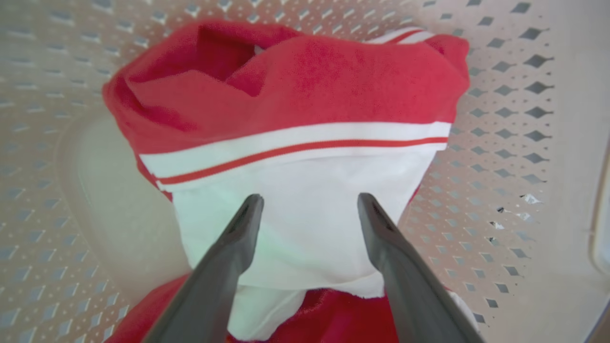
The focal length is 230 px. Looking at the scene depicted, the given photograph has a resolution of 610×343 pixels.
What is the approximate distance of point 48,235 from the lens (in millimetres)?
135

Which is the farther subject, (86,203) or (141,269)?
(141,269)

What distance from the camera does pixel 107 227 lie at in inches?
6.64

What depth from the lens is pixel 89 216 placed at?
0.523 ft

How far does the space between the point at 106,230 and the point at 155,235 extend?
3.3 cm

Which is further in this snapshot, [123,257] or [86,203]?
[123,257]

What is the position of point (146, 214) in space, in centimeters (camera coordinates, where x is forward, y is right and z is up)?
(18.3, -12.6, -2.6)

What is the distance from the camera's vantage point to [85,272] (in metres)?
0.15

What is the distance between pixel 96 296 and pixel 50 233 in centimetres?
5.5

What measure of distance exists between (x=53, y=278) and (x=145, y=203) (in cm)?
7.0

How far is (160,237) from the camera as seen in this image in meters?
0.19

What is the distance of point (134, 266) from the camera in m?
0.18

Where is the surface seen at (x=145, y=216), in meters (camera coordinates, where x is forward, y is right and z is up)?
(0.183, -0.127, -0.028)

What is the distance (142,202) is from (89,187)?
0.113 feet

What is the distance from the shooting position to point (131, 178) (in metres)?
0.17

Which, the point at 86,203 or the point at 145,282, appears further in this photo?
the point at 145,282

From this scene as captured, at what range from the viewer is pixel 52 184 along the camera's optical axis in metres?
0.13
